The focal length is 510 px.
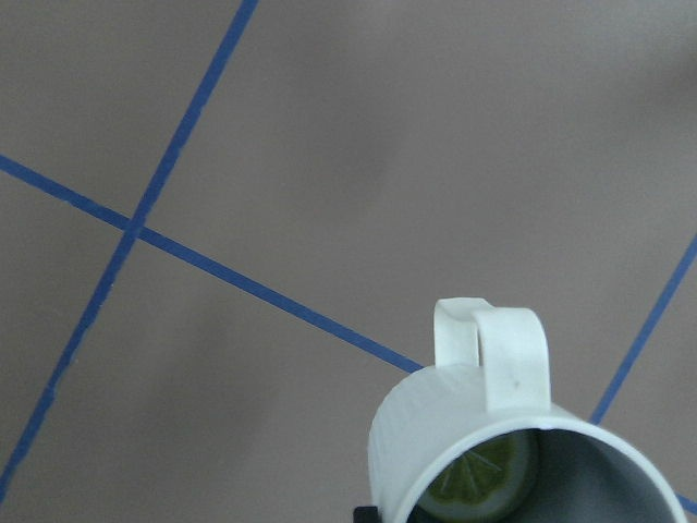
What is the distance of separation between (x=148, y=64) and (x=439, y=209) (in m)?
0.23

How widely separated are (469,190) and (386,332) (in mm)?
128

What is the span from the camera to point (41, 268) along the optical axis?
0.37 m

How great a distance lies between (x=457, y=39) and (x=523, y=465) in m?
0.30

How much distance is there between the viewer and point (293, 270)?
38.5 cm

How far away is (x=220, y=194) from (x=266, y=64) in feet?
0.32

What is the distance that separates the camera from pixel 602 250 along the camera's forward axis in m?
0.40

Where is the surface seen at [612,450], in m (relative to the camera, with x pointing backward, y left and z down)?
(-0.172, -0.090, 0.063)

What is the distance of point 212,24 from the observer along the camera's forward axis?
35.7 centimetres

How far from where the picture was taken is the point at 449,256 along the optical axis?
0.39 meters

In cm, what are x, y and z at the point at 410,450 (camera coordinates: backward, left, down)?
(-15.4, -1.8, 5.6)

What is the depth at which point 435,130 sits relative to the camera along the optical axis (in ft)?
1.25

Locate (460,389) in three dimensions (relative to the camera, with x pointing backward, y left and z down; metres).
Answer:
(-0.170, -0.037, 0.042)

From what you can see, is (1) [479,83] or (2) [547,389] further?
(1) [479,83]

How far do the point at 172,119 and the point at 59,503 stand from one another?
1.011 feet

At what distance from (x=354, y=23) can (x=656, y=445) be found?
16.65 inches

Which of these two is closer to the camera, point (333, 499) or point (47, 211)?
point (47, 211)

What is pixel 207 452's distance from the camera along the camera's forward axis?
397 millimetres

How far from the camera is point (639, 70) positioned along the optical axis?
15.25 inches

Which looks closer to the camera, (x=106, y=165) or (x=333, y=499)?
(x=106, y=165)

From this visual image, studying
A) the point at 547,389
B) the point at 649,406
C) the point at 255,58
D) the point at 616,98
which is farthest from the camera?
the point at 649,406

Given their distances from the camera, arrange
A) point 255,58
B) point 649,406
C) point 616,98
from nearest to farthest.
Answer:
point 255,58
point 616,98
point 649,406

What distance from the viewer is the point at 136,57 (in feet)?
1.17
